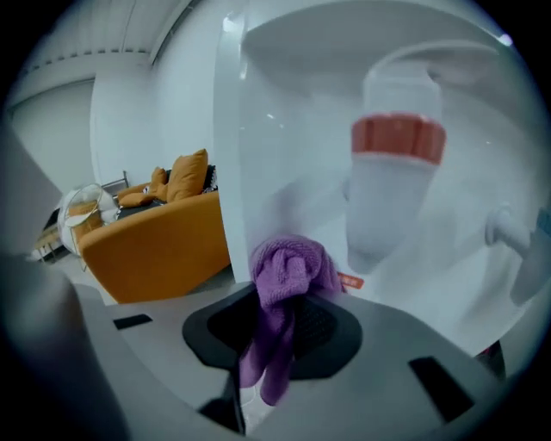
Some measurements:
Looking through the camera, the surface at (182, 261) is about 48.5 centimetres away.
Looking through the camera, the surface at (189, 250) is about 50.7 centimetres away.
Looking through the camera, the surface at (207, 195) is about 55.0 centimetres away.
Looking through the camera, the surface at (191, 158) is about 52.8 centimetres away.
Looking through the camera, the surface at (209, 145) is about 61.7 centimetres away.
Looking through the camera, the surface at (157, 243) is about 38.2 centimetres away.
